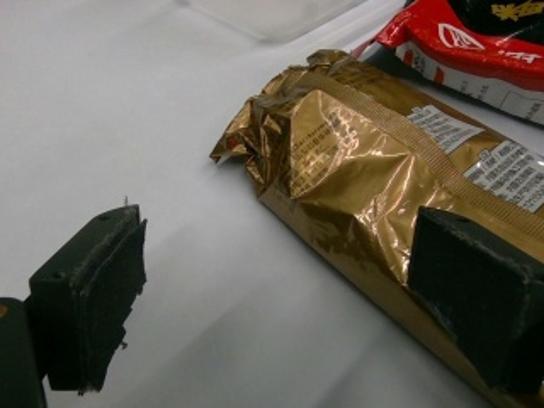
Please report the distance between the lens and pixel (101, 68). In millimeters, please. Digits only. 227
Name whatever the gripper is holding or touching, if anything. Nothing held between the jaws
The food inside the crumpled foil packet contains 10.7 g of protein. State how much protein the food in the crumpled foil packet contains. It contains 10.7 g of protein.
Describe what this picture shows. A shiny gold foil packet with a crumpled end lies on a white surface near two dark gripper jaws, with part of a red packet in the top right corner.
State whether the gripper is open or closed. The gripper is open.
